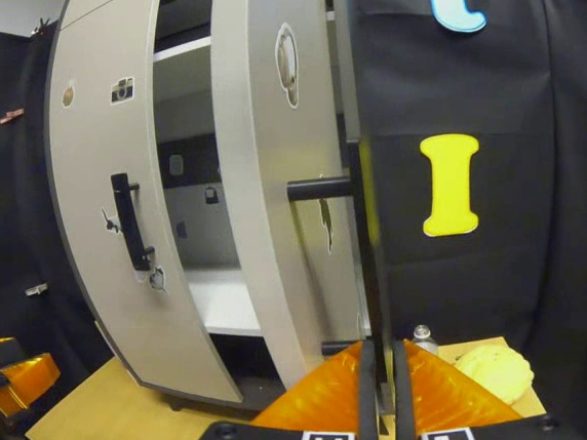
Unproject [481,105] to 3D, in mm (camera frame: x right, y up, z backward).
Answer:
(361, 258, -531)

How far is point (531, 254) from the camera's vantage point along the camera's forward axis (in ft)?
2.029

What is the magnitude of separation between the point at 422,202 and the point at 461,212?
3.56 inches

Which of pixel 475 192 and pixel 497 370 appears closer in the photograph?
pixel 497 370

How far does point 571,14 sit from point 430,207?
739 millimetres

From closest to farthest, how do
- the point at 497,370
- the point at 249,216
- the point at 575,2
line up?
the point at 249,216 → the point at 497,370 → the point at 575,2

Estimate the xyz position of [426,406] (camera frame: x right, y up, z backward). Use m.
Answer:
(0.036, -0.067, -0.081)

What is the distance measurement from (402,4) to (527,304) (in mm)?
846

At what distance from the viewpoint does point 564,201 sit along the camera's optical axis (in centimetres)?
57.5

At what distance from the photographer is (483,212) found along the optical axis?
57.8 cm

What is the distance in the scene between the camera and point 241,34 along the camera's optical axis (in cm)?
9.5

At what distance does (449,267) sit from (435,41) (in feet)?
1.687

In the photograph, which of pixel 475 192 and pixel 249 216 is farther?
pixel 475 192

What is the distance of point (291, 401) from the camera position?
0.311 feet

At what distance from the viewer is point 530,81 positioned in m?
0.531

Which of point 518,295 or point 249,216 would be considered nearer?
point 249,216

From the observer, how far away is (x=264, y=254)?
4.55 inches

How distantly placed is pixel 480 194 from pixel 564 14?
642mm

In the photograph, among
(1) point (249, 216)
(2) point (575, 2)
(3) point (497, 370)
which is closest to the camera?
(1) point (249, 216)

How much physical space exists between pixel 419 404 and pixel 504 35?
0.791m

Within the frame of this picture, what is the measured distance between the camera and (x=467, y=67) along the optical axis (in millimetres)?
512

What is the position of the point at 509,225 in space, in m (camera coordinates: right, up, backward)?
(0.455, -0.020, -0.592)

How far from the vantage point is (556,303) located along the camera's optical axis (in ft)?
2.074
